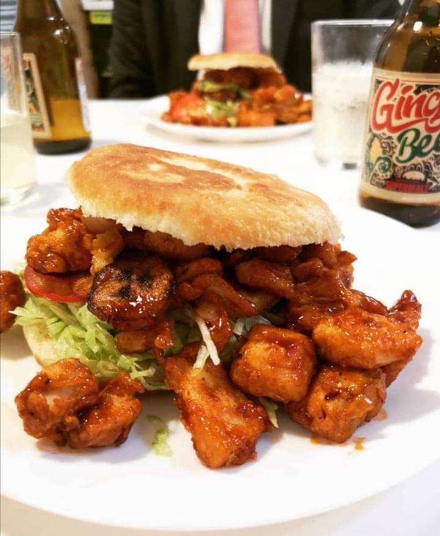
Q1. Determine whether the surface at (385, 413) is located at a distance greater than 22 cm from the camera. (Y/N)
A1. Y.

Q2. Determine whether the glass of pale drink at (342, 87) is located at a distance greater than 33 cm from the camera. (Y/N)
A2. Y.

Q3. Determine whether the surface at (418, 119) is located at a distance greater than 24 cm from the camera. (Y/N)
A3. Y.

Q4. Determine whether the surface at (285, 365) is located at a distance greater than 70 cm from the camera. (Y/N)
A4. N.

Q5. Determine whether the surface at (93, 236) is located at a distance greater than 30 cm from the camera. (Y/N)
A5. Y.

